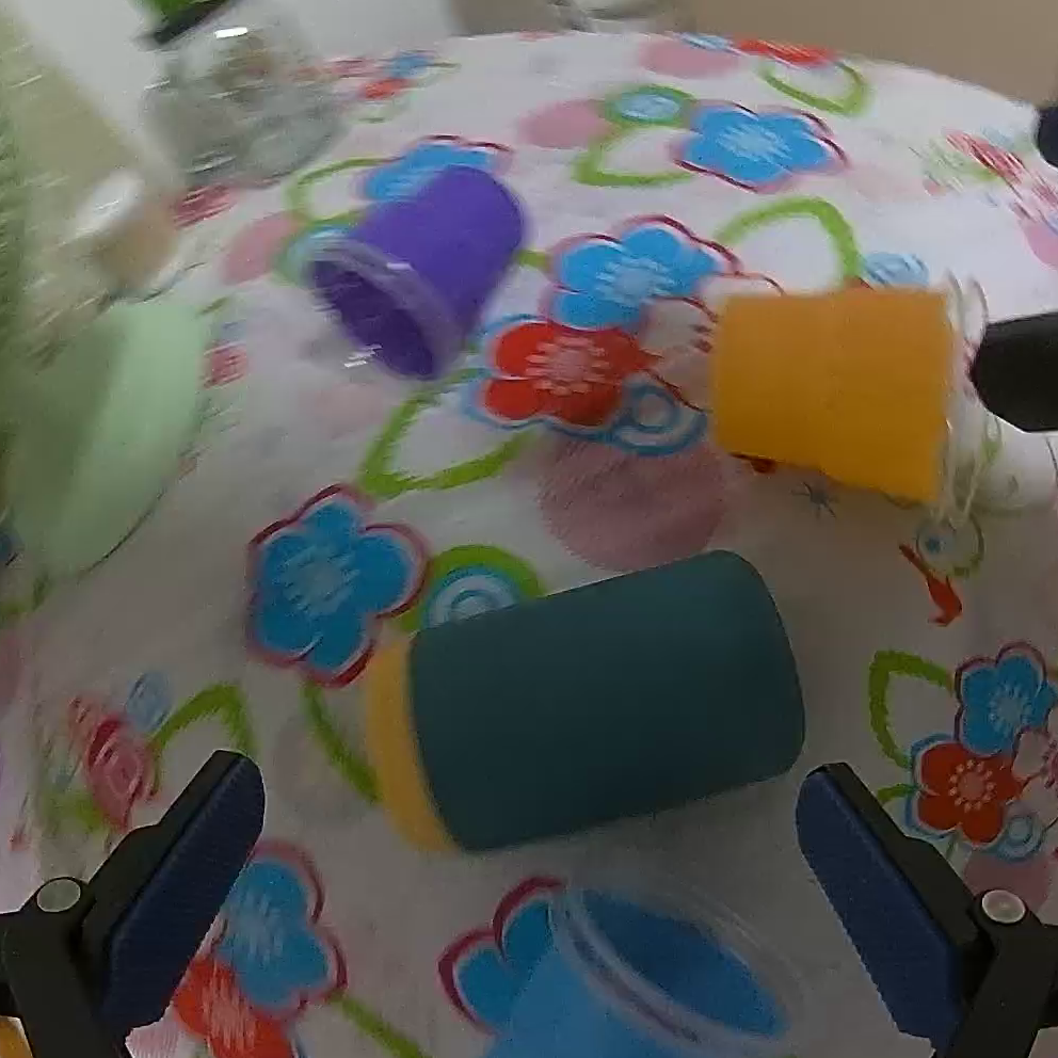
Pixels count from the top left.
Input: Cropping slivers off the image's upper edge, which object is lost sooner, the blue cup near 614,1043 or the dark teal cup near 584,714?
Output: the dark teal cup
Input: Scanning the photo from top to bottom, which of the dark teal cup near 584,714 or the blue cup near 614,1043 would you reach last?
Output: the blue cup
